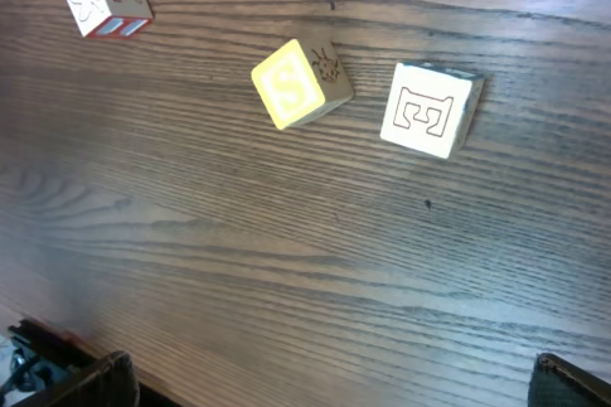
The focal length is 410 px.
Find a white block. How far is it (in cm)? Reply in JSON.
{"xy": [432, 100], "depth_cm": 15.2}
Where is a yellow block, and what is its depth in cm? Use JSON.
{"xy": [285, 80], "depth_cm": 17.8}
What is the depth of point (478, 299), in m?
0.20
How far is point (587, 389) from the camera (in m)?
0.07
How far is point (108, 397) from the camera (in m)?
0.08
